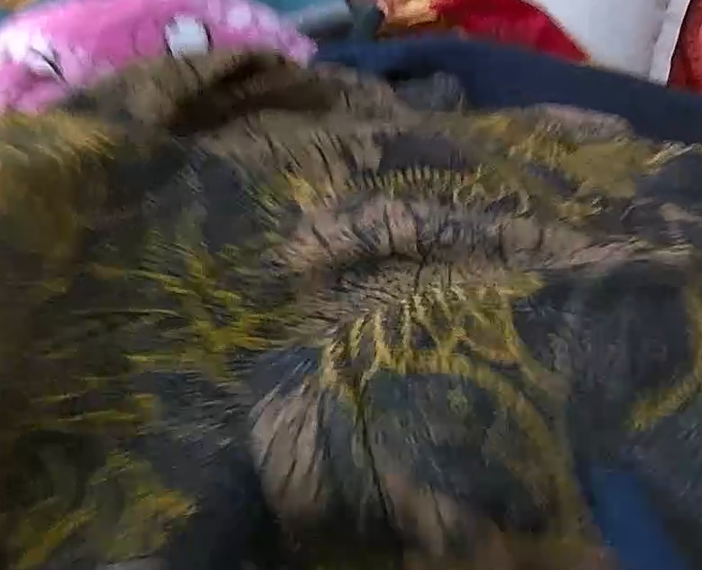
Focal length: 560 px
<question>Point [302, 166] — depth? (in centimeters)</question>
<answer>about 19 centimeters</answer>
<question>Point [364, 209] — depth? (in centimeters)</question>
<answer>about 17 centimeters</answer>
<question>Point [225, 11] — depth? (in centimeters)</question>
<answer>about 36 centimeters</answer>
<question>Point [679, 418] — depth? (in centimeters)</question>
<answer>about 12 centimeters</answer>
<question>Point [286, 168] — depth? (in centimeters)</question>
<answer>about 18 centimeters</answer>
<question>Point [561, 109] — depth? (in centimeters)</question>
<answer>about 24 centimeters</answer>
